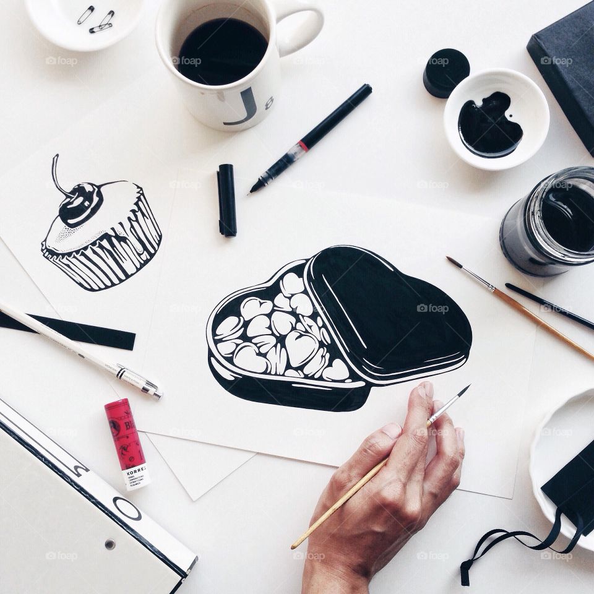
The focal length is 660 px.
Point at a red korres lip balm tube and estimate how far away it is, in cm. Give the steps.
Pixel: (127, 445)
Opposite edges: (116, 400), (138, 488)
Span in the image = sqrt((138 - 116)**2 + (488 - 400)**2) = 91 px
Actual span ~ 6.8 cm
Depth = focal length * actual span / span in the image = 660 * 6.8 / 91 = 49.3 cm
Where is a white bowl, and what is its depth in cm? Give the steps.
Pixel: (519, 109)
Opposite edges: (445, 110), (549, 119)
Span in the image = sqrt((549 - 445)**2 + (119 - 110)**2) = 104 px
Actual span ~ 7.6 cm
Depth = focal length * actual span / span in the image = 660 * 7.6 / 104 = 48.2 cm
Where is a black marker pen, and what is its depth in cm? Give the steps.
Pixel: (312, 137)
Opposite edges: (249, 192), (369, 86)
Span in the image = sqrt((369 - 249)**2 + (192 - 86)**2) = 160 px
Actual span ~ 12.2 cm
Depth = focal length * actual span / span in the image = 660 * 12.2 / 160 = 50.3 cm
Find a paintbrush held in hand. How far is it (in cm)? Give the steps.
Pixel: (369, 476)
Opposite edges: (291, 548), (469, 385)
Span in the image = sqrt((469 - 291)**2 + (548 - 385)**2) = 241 px
Actual span ~ 16.9 cm
Depth = focal length * actual span / span in the image = 660 * 16.9 / 241 = 46.3 cm
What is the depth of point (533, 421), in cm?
49.0
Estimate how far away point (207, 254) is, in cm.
50.7
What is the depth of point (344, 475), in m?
0.47
